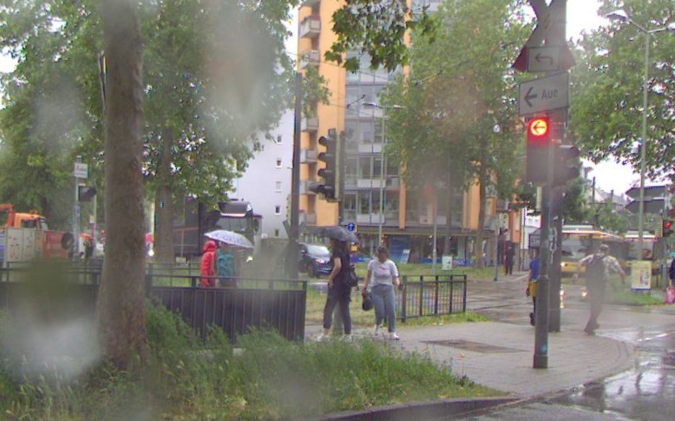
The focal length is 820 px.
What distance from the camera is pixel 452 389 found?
8.24m

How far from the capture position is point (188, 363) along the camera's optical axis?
7004 millimetres

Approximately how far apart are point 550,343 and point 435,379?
495 cm

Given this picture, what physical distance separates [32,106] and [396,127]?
32.0 meters

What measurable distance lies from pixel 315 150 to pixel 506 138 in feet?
12.7

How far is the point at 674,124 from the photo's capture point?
154 feet

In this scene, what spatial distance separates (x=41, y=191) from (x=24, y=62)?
32952 millimetres

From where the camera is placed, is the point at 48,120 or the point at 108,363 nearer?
the point at 108,363

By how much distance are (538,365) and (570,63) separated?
370cm

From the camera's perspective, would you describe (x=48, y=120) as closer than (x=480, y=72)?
No

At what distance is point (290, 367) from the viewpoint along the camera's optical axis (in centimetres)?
790

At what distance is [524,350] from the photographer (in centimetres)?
1204

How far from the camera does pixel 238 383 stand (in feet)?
23.8

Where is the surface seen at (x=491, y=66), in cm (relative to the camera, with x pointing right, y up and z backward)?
(196, 181, -1124)

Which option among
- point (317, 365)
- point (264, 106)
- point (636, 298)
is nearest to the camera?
point (317, 365)

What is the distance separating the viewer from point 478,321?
665 inches

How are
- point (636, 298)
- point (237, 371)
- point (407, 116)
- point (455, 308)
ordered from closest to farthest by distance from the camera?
1. point (237, 371)
2. point (455, 308)
3. point (636, 298)
4. point (407, 116)

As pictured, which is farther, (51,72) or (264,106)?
(264,106)

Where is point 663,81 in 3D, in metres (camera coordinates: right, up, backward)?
(15.99, 6.12, -43.93)

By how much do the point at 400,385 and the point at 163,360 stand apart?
96.2 inches

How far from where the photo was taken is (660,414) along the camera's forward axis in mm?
37565

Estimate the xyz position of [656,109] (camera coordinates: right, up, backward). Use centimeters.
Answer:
(1470, 446, -4117)

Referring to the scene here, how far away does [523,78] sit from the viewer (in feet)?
37.3
